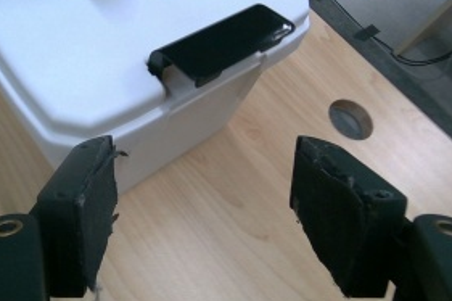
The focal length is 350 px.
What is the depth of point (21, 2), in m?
0.166
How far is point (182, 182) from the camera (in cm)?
29.5
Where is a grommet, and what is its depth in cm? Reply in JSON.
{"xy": [349, 118], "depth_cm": 36.1}
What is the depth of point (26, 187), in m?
0.271
